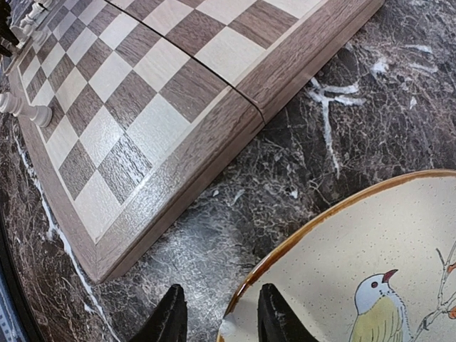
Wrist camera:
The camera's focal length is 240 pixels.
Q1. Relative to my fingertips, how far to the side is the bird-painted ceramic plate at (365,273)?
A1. Right: 72 millimetres

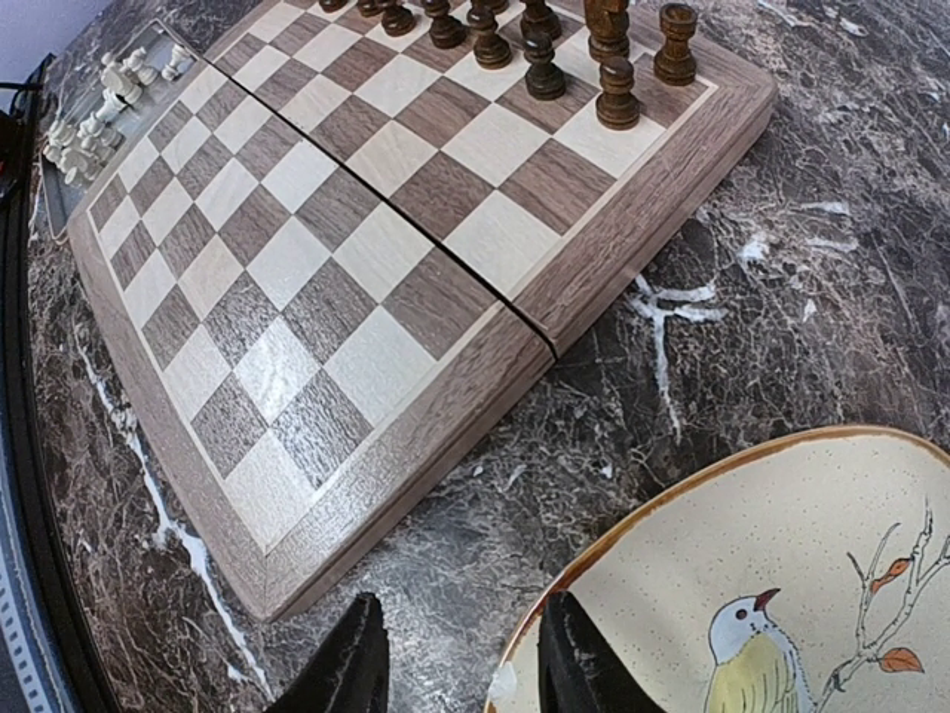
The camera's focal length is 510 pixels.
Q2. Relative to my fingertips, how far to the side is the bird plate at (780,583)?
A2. Right: 100 millimetres

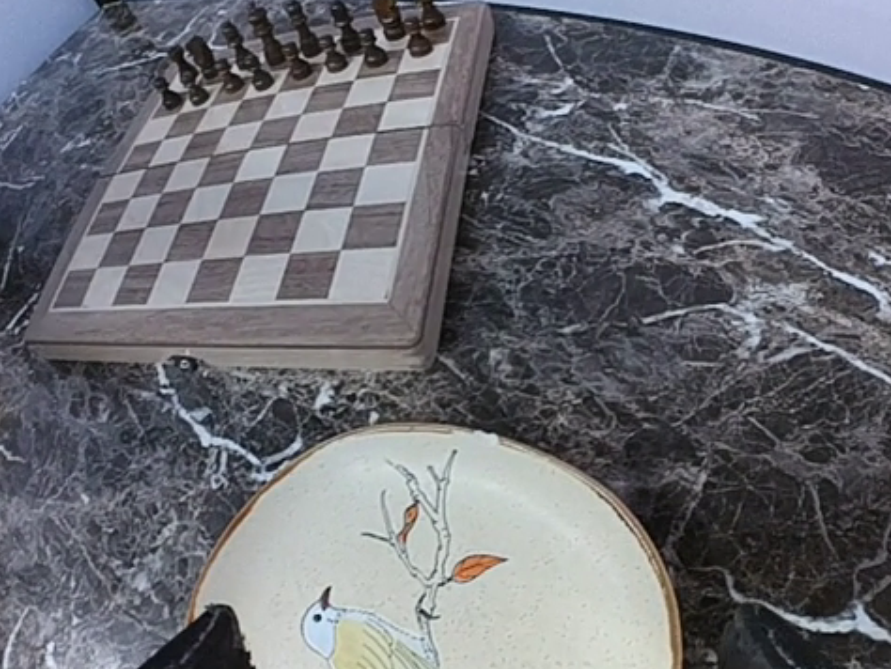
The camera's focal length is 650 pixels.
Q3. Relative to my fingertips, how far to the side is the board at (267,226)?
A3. Left: 123 millimetres

